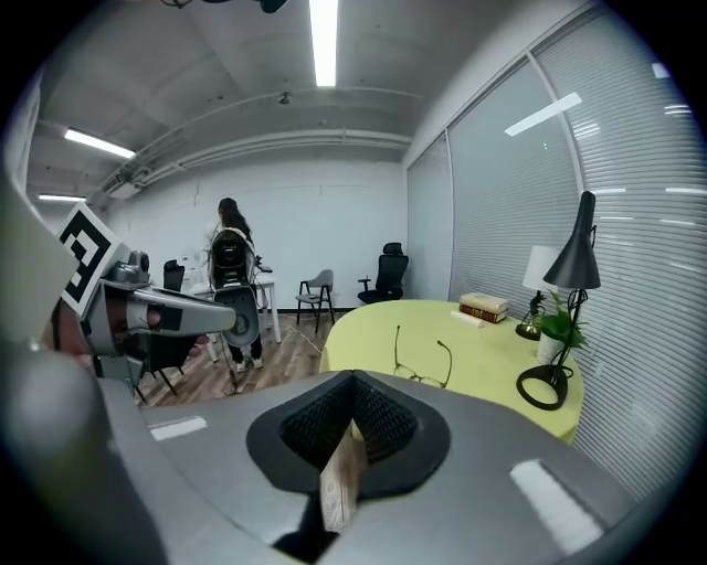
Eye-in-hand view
The z-distance from the camera to pixel [379, 269] is 105.5in.
The yellow table at pixel [486, 347] has a depth from the camera of 19.4in.
In this image, the depth of pixel [306, 231] is roughly 103.3in.
Relative to the camera, pixel [225, 170] sits at a depth of 90.0in.
Of pixel [209, 381] and pixel [461, 392], the camera is farther from pixel [209, 381].
The camera sees pixel [478, 356] at a depth of 17.4in.
Pixel [337, 349] sits 21.2in from the camera.
